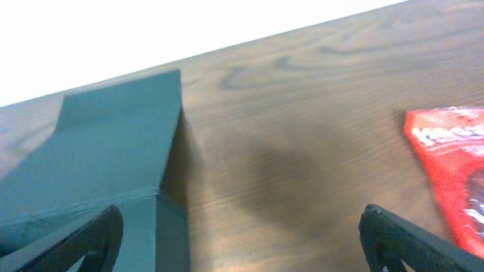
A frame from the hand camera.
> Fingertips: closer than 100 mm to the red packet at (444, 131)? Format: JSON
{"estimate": false}
